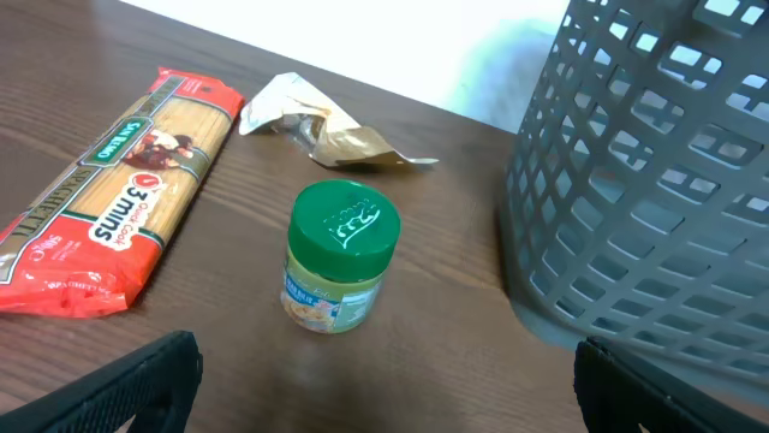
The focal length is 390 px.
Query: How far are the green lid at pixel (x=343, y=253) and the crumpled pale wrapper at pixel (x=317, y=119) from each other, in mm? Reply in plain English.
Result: It's about 234mm.
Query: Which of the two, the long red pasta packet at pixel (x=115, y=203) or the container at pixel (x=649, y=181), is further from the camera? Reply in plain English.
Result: Looks like the long red pasta packet.
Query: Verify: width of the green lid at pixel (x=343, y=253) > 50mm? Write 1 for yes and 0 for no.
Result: 1
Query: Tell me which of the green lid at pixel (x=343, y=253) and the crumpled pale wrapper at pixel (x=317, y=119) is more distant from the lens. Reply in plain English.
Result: The crumpled pale wrapper sits farther back.
